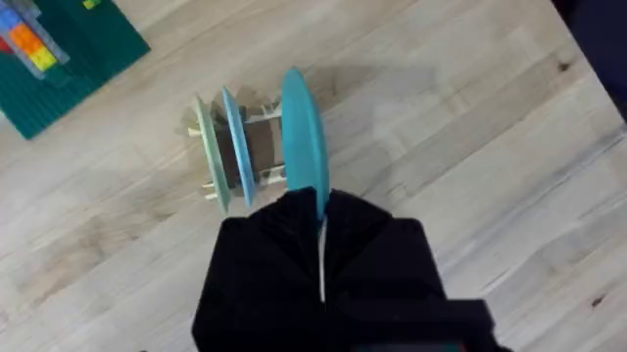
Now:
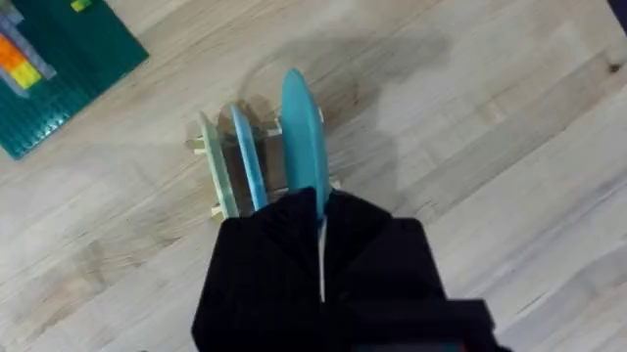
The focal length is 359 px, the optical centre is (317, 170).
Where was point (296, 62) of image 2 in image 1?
[282, 56]
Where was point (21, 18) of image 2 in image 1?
[39, 12]
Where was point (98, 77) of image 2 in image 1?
[104, 67]
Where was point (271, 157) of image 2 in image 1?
[259, 141]
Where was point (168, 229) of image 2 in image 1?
[163, 205]
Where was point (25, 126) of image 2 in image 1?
[38, 110]
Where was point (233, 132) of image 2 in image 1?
[224, 118]
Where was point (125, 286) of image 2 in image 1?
[122, 257]
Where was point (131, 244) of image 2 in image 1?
[129, 219]
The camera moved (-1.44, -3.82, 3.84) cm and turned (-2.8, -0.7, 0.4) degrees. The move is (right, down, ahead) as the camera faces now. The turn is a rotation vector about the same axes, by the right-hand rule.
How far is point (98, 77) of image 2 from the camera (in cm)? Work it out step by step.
In image 1: (104, 67)
Lens distortion: small
With the camera's turn undone = (104, 67) rotated by (2.8, 0.7, -0.4) degrees = (106, 50)
Shift in y = 50 - 77 = -27 px
Pixels from centre = 50 - 170 = -120 px
Depth = (focal length · move down - pixels from centre · move ahead) / shift = (359 · (-3.82) - (-120) · 3.84) / (-27) = (-1371.38 - (-460.8)) / (-27) = -910.58 / (-27) = 33.7 cm
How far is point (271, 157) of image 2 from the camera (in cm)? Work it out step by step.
In image 1: (259, 141)
Lens distortion: small
With the camera's turn undone = (259, 141) rotated by (2.8, 0.7, -0.4) degrees = (263, 124)
Shift in y = 124 - 157 = -33 px
Pixels from centre = 124 - 170 = -46 px
Depth = (focal length · move down - pixels from centre · move ahead) / shift = (359 · (-3.82) - (-46) · 3.84) / (-33) = (-1371.38 - (-176.64)) / (-33) = -1194.74 / (-33) = 36.2 cm
